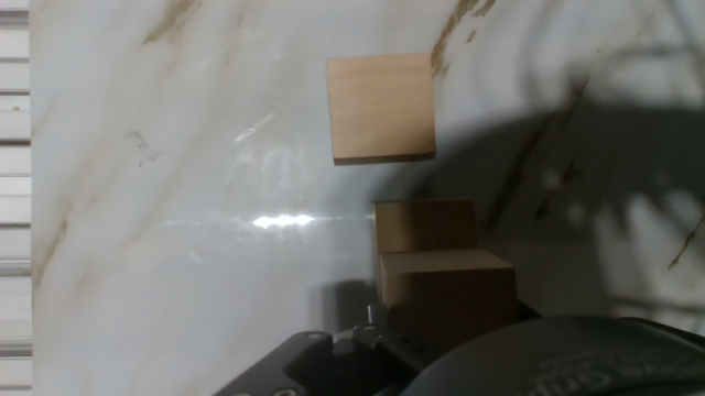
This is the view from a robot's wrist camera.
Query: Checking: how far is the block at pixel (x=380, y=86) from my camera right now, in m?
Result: 0.237 meters.
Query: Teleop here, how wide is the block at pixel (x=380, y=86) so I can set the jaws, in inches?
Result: 1.9 inches.
